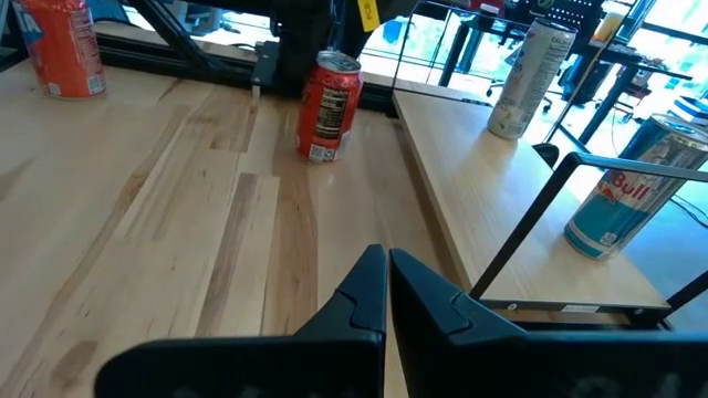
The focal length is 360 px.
Q: Camera distance of the red can at pixel 333,87? Roughly is fine.
A: 387 millimeters
Q: What would the red can at pixel 333,87 measure tip to tip? Roughly is fine.
A: 131 millimeters
Q: Would the red can at pixel 333,87 go between two walls 30 millimeters apart? Write 1 for yes and 0 for no.
A: 0
